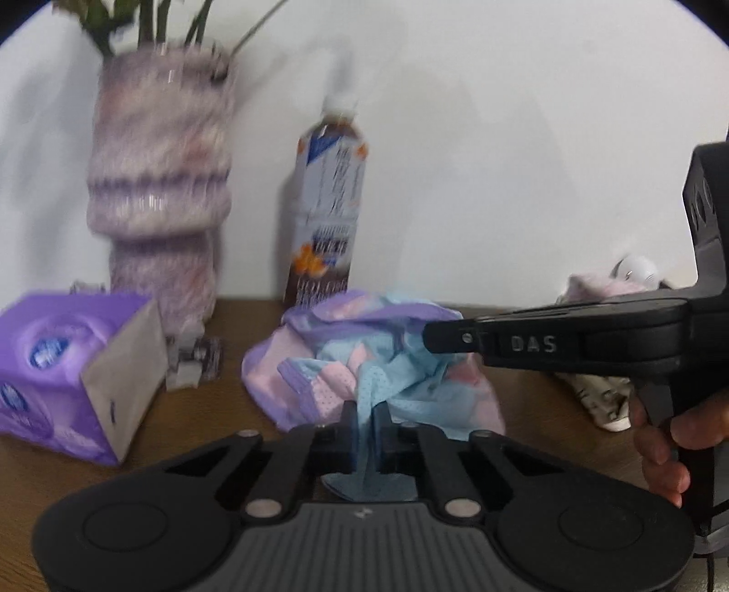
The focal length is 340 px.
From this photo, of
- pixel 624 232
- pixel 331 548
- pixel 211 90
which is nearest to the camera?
pixel 331 548

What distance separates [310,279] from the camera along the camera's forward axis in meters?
0.31

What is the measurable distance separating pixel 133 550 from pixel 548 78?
526 mm

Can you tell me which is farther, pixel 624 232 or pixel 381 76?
pixel 624 232

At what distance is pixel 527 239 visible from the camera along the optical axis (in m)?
0.41

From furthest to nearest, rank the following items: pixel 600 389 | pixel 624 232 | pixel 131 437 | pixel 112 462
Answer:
1. pixel 624 232
2. pixel 600 389
3. pixel 131 437
4. pixel 112 462

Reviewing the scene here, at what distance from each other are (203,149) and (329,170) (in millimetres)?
104

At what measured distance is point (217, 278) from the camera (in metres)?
0.34

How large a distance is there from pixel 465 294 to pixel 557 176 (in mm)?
217

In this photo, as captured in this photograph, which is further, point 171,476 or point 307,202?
point 307,202

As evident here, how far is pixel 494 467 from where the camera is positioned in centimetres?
7.5

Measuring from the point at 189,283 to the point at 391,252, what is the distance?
22.4 cm

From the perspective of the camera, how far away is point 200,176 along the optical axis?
0.696 ft

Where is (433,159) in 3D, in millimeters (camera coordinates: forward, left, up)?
(338, -77, 190)

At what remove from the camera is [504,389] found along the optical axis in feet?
0.90

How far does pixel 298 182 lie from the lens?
27.4 cm

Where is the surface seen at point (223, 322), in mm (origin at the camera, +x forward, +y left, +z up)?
(299, 131, 7)

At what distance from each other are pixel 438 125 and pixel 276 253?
0.23 meters

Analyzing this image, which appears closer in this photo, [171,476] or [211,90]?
[171,476]

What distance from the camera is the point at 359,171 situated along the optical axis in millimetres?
270

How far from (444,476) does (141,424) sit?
0.636ft

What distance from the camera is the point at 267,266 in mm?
354

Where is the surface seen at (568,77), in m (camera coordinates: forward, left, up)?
(0.297, -0.276, 0.341)
